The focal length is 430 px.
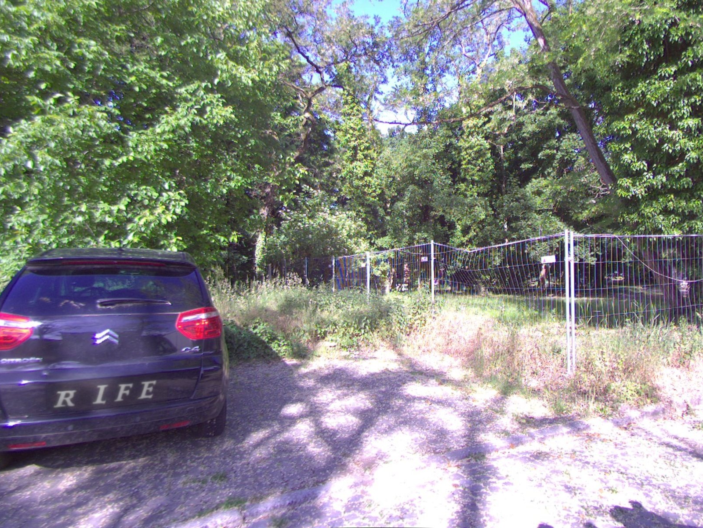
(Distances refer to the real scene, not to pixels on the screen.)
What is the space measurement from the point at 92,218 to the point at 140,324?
24.0 feet

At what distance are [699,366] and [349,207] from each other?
71.6 ft

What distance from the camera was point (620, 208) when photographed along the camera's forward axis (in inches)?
295

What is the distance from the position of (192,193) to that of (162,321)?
10.7 meters

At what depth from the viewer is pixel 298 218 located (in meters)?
23.1

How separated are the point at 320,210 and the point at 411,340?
15.4m

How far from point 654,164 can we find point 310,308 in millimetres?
6546

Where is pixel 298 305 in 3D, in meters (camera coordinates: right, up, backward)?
(-1.03, -0.79, -8.64)

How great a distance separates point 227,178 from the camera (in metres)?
11.3

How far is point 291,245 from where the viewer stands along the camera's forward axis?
77.5 feet

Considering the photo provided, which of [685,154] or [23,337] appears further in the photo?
[685,154]

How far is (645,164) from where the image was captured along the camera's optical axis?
8061mm

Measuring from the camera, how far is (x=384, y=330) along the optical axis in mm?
8337

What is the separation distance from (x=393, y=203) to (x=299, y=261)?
244 inches

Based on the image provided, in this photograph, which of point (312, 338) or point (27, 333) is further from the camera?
point (312, 338)

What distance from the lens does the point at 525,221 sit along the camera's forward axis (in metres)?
23.4

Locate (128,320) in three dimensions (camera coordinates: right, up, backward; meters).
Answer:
(-1.63, -0.40, -3.31)

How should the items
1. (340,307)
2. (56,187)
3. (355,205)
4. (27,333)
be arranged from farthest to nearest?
(355,205)
(56,187)
(340,307)
(27,333)

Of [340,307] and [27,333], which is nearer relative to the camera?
[27,333]

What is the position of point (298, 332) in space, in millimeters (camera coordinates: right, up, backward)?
(-938, -1189, -7846)

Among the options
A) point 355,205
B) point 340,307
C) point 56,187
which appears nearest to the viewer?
point 340,307

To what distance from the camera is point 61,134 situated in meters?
8.85

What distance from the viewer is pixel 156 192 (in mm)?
10425
